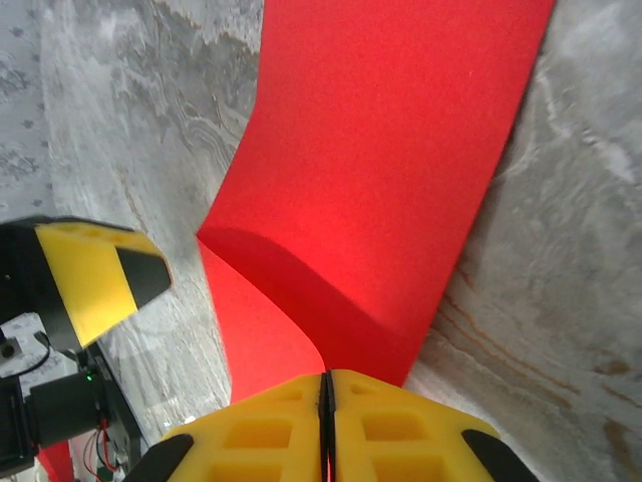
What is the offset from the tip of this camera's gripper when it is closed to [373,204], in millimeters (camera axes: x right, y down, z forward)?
(13, -45, 13)

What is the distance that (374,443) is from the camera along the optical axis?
0.199ft

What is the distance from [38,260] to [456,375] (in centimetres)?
17.6

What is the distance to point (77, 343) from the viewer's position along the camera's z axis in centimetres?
17.8

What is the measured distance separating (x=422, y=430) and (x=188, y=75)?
178mm

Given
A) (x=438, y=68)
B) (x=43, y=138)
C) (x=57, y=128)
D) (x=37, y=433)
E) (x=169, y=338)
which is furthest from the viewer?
(x=43, y=138)

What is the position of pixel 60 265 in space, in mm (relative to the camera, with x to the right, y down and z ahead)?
(-114, 10, 169)

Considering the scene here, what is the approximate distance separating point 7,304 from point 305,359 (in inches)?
5.52

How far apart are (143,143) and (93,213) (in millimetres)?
171

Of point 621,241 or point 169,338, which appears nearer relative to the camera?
point 621,241

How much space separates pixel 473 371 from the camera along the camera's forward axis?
0.092 metres

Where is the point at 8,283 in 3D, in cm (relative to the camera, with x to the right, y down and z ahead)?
(-13.9, 1.9, 17.2)

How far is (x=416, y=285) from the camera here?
0.326 feet

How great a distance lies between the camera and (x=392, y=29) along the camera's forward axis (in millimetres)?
95

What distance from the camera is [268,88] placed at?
0.442 feet

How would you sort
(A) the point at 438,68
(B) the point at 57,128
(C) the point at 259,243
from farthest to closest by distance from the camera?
(B) the point at 57,128 → (C) the point at 259,243 → (A) the point at 438,68

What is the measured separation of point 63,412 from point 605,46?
47.5 centimetres

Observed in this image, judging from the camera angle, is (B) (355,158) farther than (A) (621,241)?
Yes

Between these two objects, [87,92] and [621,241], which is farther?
[87,92]

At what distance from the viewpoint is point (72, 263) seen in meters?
0.168

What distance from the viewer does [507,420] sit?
3.44 inches

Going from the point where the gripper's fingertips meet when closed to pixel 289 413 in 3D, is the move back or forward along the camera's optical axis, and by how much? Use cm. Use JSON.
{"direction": "back", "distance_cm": 2.3}

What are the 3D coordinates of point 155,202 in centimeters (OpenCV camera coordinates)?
(-10.1, -2.4, 23.6)

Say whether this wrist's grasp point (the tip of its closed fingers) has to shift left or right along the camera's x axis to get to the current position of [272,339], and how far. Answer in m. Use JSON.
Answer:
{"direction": "left", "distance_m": 0.019}

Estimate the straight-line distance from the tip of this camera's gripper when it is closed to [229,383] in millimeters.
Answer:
116

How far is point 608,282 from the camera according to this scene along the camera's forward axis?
0.070m

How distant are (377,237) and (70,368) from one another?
1.895 ft
